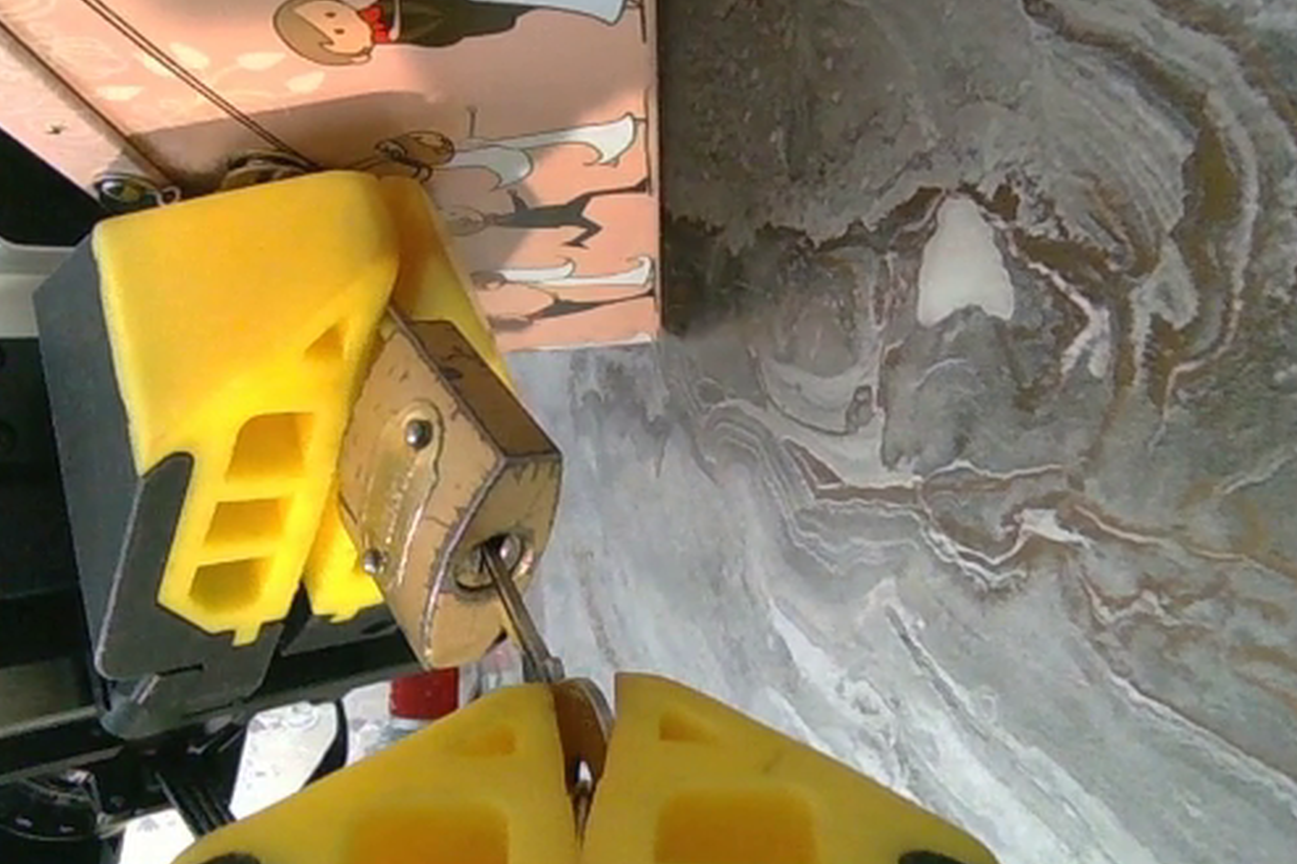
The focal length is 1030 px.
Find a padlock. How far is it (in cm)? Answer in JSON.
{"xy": [455, 495], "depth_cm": 9.7}
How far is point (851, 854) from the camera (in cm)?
6.3
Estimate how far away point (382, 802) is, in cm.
7.2
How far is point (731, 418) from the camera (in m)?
0.22
